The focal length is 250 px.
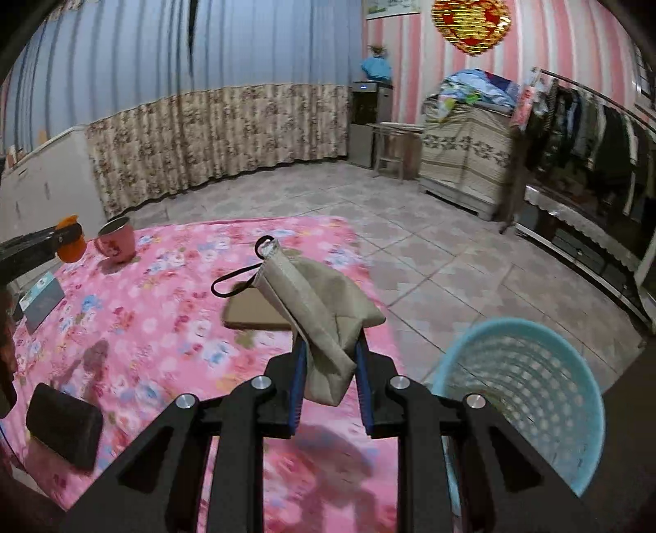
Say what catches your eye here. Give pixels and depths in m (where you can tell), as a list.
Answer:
- orange peel [71, 248]
- black case [64, 427]
- light blue perforated basket [517, 324]: 0.240 m
- crumpled beige pouch [316, 299]: 0.115 m

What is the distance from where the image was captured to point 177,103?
60.37 inches

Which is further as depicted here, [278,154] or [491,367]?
[278,154]

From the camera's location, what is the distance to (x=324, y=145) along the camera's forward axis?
8.842 ft

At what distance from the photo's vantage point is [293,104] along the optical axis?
88.14 inches

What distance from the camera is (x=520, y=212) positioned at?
4.879 feet

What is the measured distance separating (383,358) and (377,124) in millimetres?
2705

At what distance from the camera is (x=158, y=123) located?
1.529m

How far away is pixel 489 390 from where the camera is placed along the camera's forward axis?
0.295 m

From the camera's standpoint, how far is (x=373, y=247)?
1.306 m

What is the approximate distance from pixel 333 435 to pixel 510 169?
6.800ft

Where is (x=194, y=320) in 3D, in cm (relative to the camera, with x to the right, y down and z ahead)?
(-16.6, 6.2, 27.4)

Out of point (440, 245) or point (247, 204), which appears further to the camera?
point (247, 204)

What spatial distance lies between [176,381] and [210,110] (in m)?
2.418

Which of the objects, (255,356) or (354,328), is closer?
(354,328)

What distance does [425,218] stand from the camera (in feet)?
5.349

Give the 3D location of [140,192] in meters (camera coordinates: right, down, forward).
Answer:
(-1.731, -0.704, 1.753)

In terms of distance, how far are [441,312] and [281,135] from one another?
234.9cm
